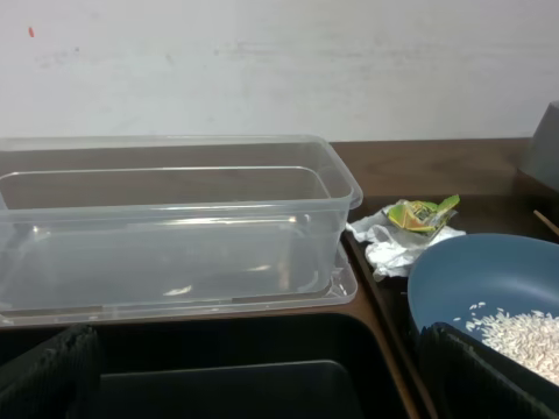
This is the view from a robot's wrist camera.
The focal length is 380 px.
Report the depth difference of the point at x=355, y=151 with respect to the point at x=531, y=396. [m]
approximately 0.541 m

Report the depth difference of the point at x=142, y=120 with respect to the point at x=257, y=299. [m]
approximately 0.235 m

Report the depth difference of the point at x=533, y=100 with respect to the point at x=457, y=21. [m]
approximately 0.089 m

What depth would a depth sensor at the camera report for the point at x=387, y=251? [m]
approximately 0.347 m

